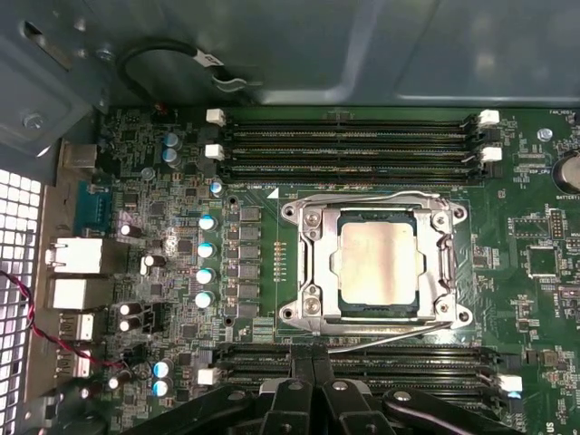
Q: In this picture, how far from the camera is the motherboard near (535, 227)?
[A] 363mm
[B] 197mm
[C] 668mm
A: B
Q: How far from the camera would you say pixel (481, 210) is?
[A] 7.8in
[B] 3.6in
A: A
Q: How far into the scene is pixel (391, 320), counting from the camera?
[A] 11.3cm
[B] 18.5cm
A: B
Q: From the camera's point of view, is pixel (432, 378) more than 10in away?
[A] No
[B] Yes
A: A
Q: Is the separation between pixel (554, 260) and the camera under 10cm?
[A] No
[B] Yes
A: A
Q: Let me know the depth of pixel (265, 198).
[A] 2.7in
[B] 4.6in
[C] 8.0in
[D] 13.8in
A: C
